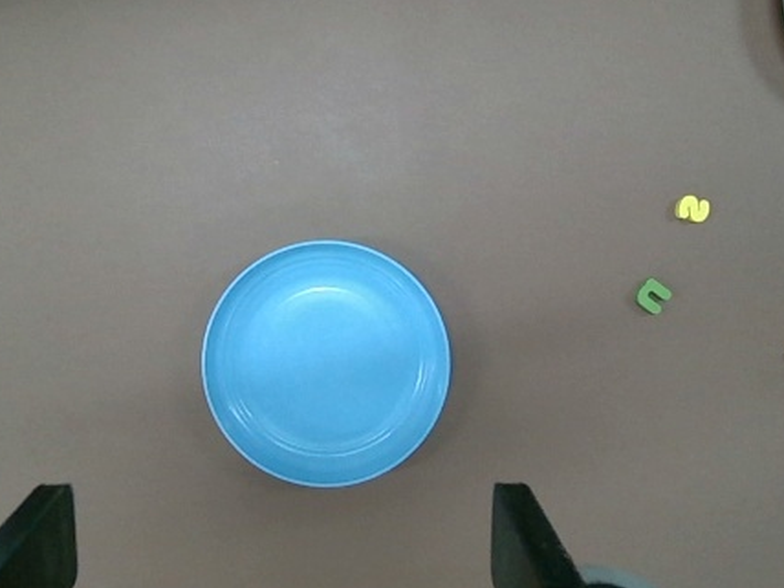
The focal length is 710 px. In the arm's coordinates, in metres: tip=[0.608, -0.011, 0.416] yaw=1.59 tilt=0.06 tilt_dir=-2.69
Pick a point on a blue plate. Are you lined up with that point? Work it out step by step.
Blue plate: pixel (325, 363)
Spot straight below the gripper: (330, 289)
Offset right in the image: about -0.005 m
Offset up in the image: about -0.061 m
Image right, in the arm's axes = (cos(yaw), sin(yaw)) = (cos(1.59), sin(1.59)) = (-0.019, 1.000)
Image up, in the arm's axes = (-sin(yaw), cos(yaw)) = (-1.000, -0.019)
Move = offset right * image right + offset up * image up = -0.005 * (-0.019, 1.000) + (-0.061) * (-1.000, -0.019) = (0.061, -0.004) m
Goal = tip + move = (0.608, -0.011) + (0.061, -0.004) = (0.669, -0.015) m
Distance to move = sqrt(0.061^2 + (-0.004)^2) = 0.061 m
Lined up (within 0.02 m)? 0.061 >= 0.02, so no
